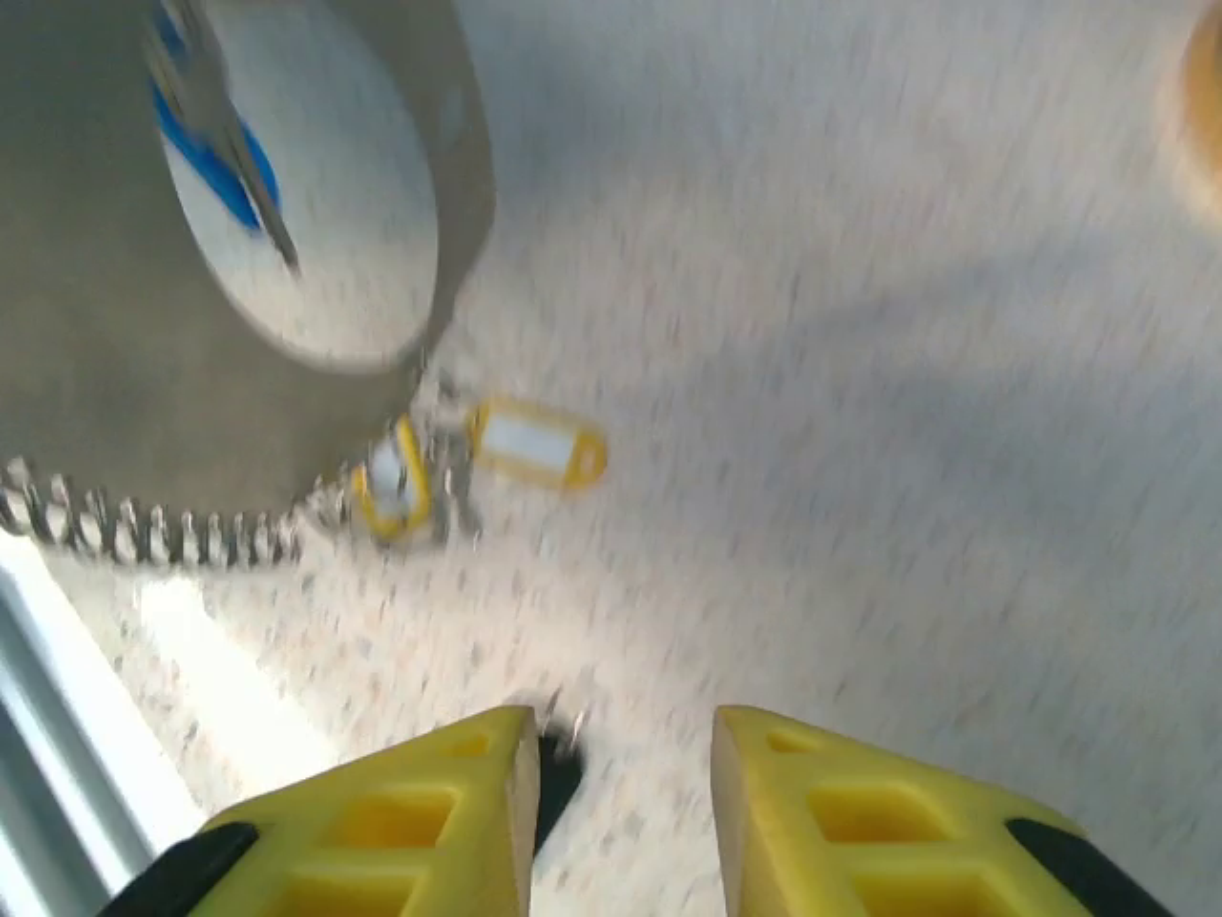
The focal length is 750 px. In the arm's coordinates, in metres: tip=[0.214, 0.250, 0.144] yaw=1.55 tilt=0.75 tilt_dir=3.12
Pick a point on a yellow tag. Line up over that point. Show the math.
Yellow tag: pixel (545, 447)
Going straight down, the gripper lands at: (621, 714)
Error right in the picture ≈ -0.025 m
Error up in the picture ≈ 0.085 m
Picture right, in the arm's axes = (cos(yaw), sin(yaw)) = (cos(1.55), sin(1.55)) = (0.021, 1.000)
Picture up, in the arm's axes = (-sin(yaw), cos(yaw)) = (-1.000, 0.021)
Move = error right · picture right + error up · picture up = -0.025 · (0.021, 1.000) + 0.085 · (-1.000, 0.021) = (-0.086, -0.023) m
Goal = tip + move = (0.214, 0.250) + (-0.086, -0.023) = (0.128, 0.227) m
Distance to move = √((-0.086)² + (-0.023)²) = 0.089 m
Already lined up (within 0.02 m)? 0.089 ≥ 0.02, so no
